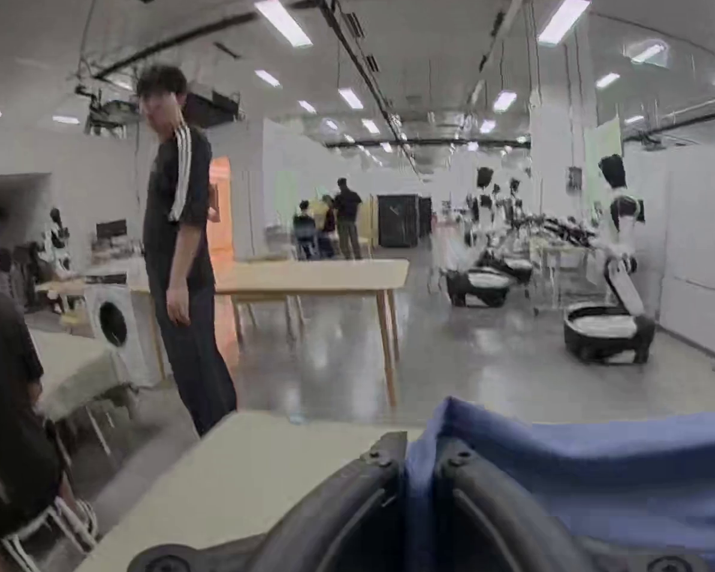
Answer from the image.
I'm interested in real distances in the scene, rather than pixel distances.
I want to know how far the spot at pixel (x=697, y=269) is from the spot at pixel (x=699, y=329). approx. 0.52 m
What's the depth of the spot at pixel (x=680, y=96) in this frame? approx. 4.81 m
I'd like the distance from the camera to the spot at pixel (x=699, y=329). approx. 1.82 m
